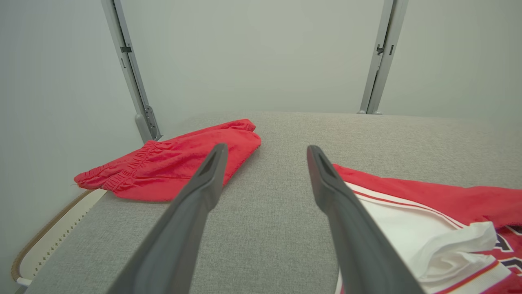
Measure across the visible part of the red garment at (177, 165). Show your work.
True span ~ 28.1 cm
Edges: (85, 188), (257, 147)
Span in pixels = sqrt((257 - 85)**2 + (188 - 147)**2) = 177 px
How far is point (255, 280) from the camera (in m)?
0.19
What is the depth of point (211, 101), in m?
0.89
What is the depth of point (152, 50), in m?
0.80
